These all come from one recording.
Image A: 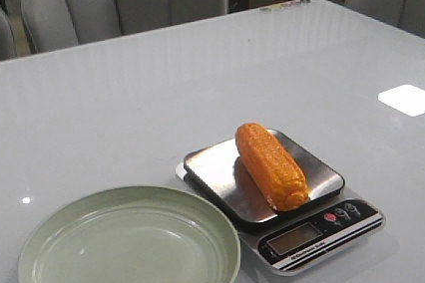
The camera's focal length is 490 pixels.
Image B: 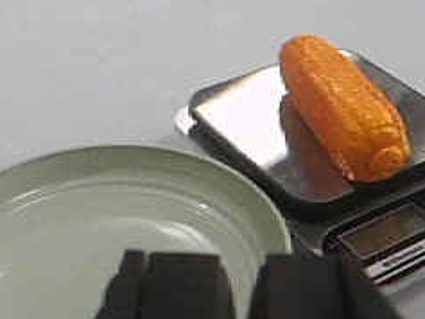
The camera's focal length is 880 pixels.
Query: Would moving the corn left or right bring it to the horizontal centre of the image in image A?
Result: Left.
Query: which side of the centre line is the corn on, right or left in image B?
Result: Right.
